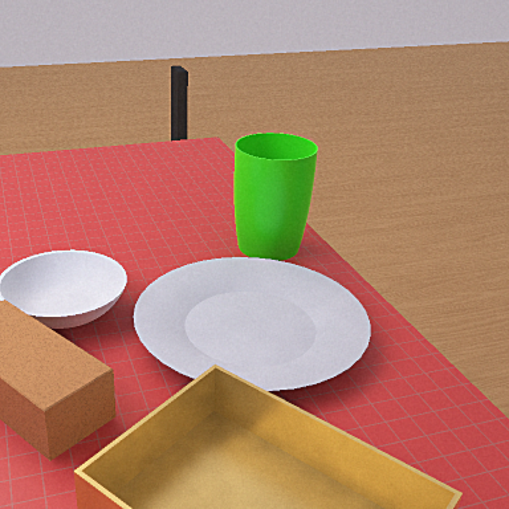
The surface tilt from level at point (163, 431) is 90°.
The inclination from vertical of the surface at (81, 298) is 90°.
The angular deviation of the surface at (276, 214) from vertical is 4°.
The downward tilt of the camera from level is 28°.
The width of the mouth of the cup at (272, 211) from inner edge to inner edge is 6.6 centimetres.
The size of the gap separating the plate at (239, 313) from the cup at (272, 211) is 2.0 centimetres.
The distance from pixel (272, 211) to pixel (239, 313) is 9.8 centimetres.
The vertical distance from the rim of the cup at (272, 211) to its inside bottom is 9.0 centimetres.
